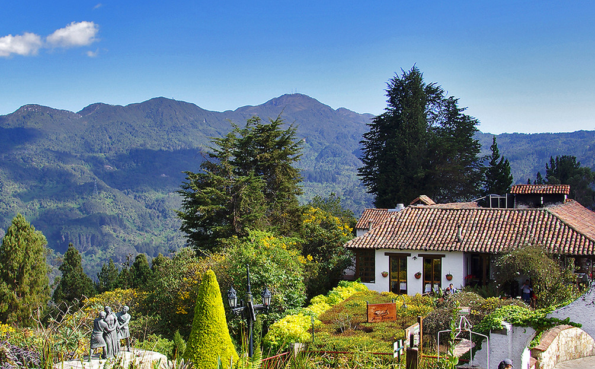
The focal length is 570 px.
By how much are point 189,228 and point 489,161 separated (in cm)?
2839

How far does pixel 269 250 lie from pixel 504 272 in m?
8.76

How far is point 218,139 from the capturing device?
32122 millimetres

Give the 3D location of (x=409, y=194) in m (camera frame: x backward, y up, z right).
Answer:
(-40.08, -0.79, 7.59)

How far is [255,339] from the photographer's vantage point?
1368 centimetres

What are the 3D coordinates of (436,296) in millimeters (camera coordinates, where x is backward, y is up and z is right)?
(-21139, -4148, 5034)

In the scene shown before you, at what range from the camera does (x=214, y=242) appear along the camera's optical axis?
2911cm

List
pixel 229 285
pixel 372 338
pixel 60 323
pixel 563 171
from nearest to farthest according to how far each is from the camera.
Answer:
pixel 60 323
pixel 372 338
pixel 229 285
pixel 563 171

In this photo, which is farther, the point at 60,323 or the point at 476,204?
the point at 476,204

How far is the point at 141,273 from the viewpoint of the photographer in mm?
37487

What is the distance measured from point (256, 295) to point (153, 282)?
7.35 m

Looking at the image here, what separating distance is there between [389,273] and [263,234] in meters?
6.43

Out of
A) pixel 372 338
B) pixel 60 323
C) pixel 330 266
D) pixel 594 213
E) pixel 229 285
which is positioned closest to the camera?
pixel 60 323

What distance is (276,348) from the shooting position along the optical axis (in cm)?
1440

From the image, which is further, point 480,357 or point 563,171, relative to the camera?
point 563,171

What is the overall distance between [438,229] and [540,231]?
4001 mm

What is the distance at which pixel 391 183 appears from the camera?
133ft

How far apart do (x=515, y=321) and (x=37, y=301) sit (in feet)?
82.9

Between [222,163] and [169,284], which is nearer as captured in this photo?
[169,284]

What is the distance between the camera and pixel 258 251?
65.5 ft

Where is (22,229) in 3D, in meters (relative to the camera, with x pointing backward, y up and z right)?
(-30.88, -2.59, -15.80)

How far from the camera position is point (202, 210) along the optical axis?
28.9 meters

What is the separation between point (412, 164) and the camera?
39815mm
